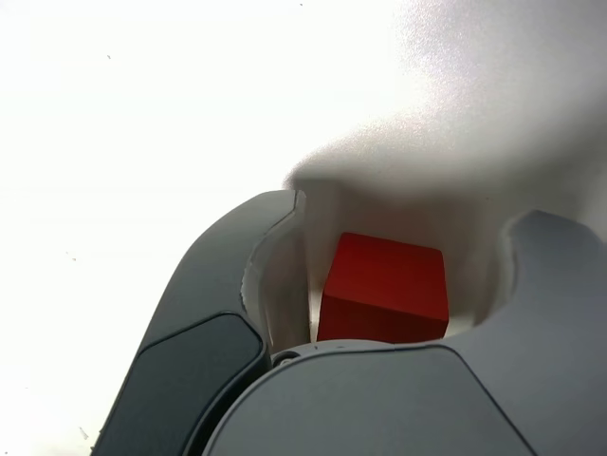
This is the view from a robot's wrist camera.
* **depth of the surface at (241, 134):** 142 mm
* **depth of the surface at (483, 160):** 125 mm
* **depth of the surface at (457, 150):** 125 mm
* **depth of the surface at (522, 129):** 117 mm
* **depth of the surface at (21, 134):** 170 mm
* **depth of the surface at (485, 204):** 132 mm
